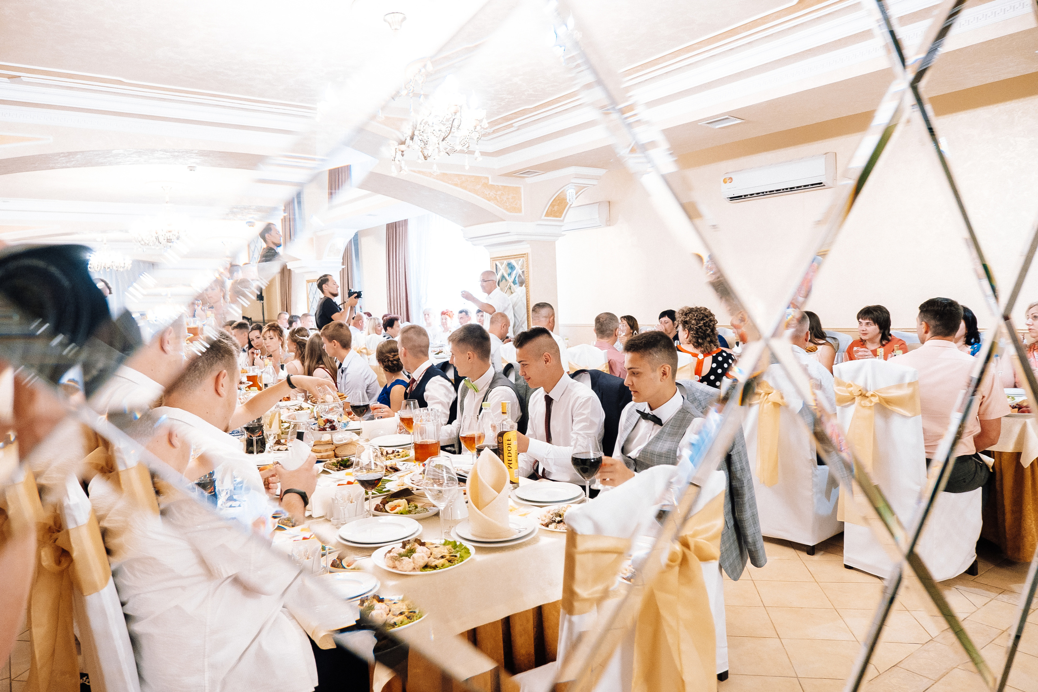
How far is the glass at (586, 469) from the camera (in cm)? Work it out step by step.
Edges: (590, 434), (586, 498)
Real span ≈ 19.8 cm
Span in the image = √((590 − 586)² + (498 − 434)²) = 64 px
Focal length ≈ 690 px
Depth = focal length × real span / span in the image = 690 × 19.8 / 64 = 213.5 cm
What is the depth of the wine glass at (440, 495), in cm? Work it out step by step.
Edges: (426, 460), (449, 532)
Real span ≈ 20.4 cm
Span in the image = √((449 − 426)² + (532 − 460)²) = 76 px
Depth = focal length × real span / span in the image = 690 × 20.4 / 76 = 185.2 cm
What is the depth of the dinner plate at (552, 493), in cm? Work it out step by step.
Edges: (512, 492), (583, 492)
Real span ≈ 22.5 cm
Span in the image = 583 − 512 = 71 px
Depth = focal length × real span / span in the image = 690 × 22.5 / 71 = 218.7 cm
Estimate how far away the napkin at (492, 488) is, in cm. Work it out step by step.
Edges: (485, 449), (491, 538)
Real span ≈ 23.8 cm
Span in the image = √((491 − 485)² + (538 − 449)²) = 89 px
Depth = focal length × real span / span in the image = 690 × 23.8 / 89 = 184.5 cm
